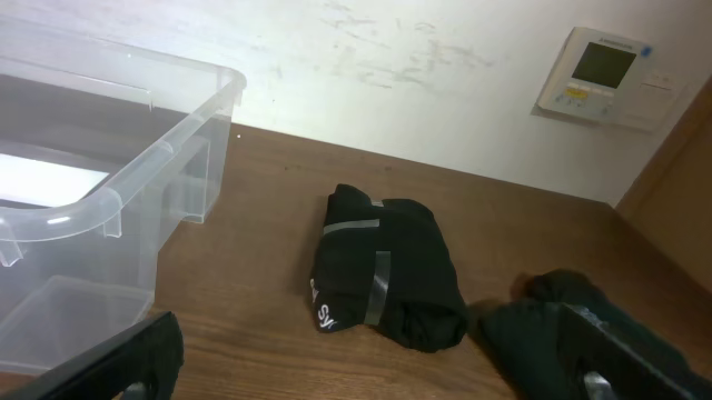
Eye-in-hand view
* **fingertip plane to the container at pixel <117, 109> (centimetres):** 32
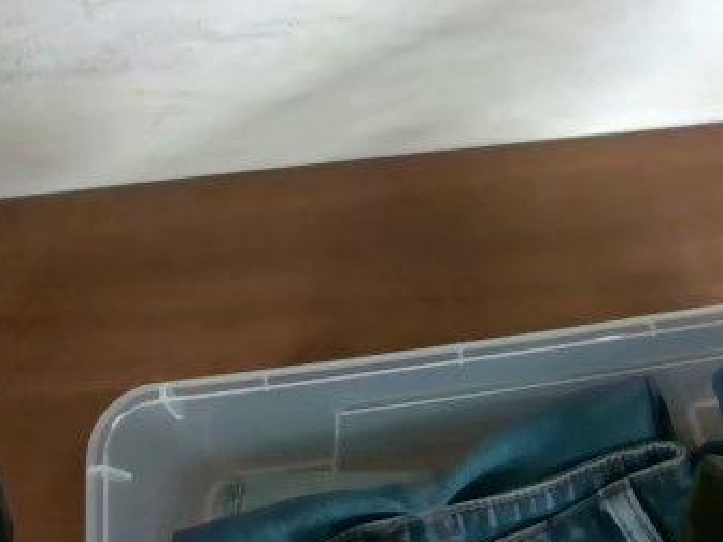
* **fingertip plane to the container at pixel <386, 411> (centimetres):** 18
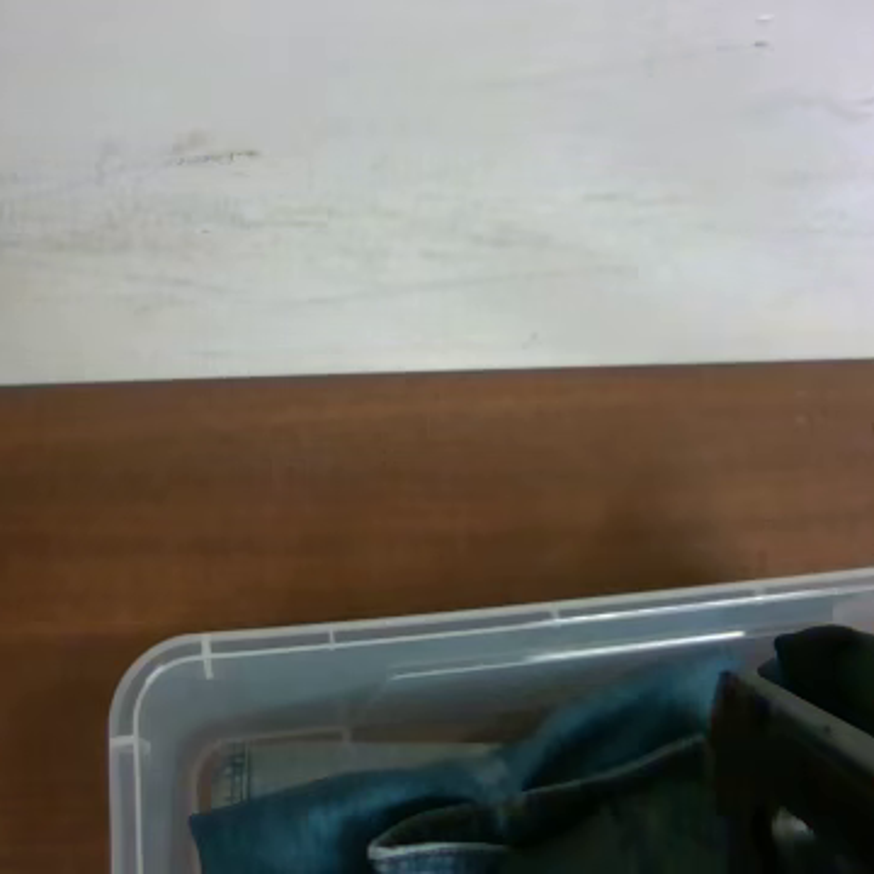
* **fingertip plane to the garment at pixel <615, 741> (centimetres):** 14
